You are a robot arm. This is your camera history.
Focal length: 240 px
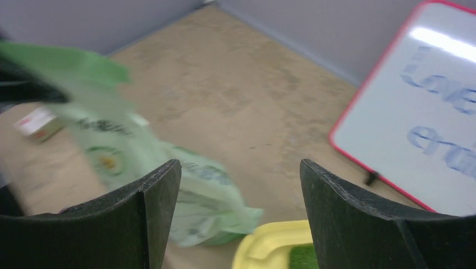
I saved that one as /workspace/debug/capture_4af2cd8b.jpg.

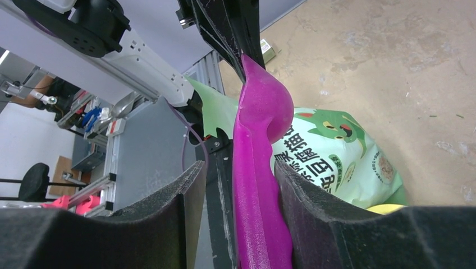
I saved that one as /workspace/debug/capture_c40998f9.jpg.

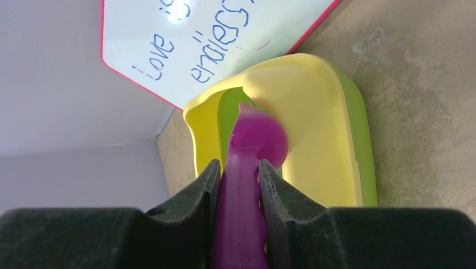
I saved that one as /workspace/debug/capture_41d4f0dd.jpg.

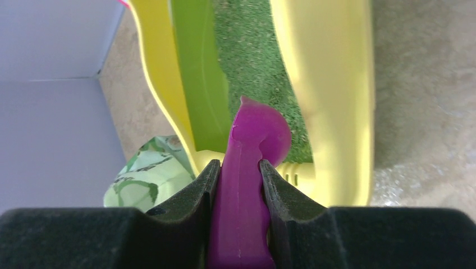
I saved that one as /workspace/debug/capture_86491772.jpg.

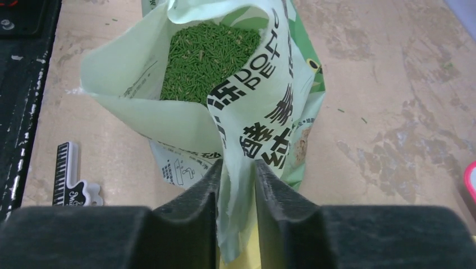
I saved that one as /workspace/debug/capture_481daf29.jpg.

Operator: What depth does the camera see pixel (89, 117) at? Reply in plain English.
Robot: I'd estimate 296 mm.
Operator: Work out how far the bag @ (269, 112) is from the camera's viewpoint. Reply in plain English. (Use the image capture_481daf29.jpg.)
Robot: Around 126 mm.
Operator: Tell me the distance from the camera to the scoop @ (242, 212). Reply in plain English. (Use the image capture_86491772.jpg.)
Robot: 96 mm from the camera.
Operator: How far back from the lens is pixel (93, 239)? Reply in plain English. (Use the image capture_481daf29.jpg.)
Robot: 31 mm from the camera.
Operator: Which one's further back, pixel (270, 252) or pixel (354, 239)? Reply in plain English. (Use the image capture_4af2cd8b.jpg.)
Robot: It's pixel (270, 252).
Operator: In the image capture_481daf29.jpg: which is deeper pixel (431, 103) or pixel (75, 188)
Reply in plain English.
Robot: Looks like pixel (431, 103).
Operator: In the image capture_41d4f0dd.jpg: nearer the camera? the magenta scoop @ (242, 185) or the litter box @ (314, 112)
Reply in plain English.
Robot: The magenta scoop is nearer.
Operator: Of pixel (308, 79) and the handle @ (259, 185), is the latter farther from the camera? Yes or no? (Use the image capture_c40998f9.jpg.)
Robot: no
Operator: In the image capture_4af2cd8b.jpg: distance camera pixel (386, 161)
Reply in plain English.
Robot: It's roughly 454 mm from the lens.
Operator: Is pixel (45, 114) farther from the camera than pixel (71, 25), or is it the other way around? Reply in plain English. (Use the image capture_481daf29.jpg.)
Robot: That would be pixel (71, 25).
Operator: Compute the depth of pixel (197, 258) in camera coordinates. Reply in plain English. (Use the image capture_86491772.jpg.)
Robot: That's 69 mm.
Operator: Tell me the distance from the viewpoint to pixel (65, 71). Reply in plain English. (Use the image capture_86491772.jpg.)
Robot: Estimated at 880 mm.
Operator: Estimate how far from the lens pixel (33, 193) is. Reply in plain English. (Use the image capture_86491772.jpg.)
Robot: About 770 mm from the camera.
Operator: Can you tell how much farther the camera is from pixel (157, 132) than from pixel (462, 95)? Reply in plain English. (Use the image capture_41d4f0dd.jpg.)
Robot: by 875 mm
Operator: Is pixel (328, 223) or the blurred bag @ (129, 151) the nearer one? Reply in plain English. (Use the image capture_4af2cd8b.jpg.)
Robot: Going with pixel (328, 223).
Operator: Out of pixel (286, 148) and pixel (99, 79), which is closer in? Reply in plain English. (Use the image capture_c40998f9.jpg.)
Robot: Pretty sure it's pixel (286, 148).
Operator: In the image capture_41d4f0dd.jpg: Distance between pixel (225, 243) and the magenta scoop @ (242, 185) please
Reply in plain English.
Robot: About 34 mm apart.
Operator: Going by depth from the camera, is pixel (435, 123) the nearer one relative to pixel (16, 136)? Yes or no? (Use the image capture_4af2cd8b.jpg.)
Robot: yes
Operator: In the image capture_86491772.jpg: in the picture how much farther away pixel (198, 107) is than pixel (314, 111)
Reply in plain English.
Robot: 220 mm, approximately.
